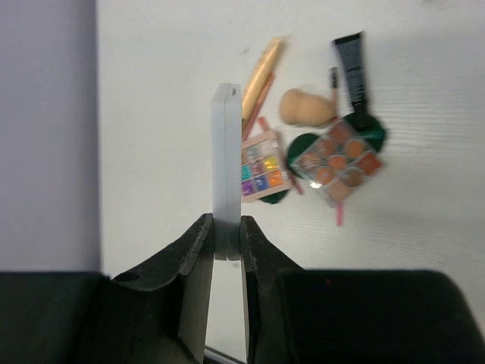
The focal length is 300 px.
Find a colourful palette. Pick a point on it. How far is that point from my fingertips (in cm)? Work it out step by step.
Where the fingertips would meet: at (228, 220), depth ~ 14.9 cm
Colourful palette: at (261, 167), depth ~ 36.7 cm
Ahead = object depth - fingertip depth = 36.7 - 14.9 = 21.8 cm
Right of the fingertips ~ 3.3 cm
Down from the fingertips ~ -4.1 cm
Total distance = sqrt(ahead**2 + right**2 + down**2) = sqrt(21.8**2 + 3.3**2 + (-4.1)**2) = 22.4 cm
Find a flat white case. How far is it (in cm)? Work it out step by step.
Location: (226, 160)
Edge pixels: (212, 172), (240, 172)
Size in the image = 240 - 212 = 28 px
Physical size ~ 1.2 cm
Depth = focal length * physical size / size in the image = 300 * 1.2 / 28 = 12.9 cm
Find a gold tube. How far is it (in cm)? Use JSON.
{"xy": [261, 76], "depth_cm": 35.1}
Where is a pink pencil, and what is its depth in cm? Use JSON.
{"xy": [339, 214], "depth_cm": 33.6}
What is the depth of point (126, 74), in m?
0.459
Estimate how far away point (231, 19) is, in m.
0.373
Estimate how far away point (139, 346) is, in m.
0.050
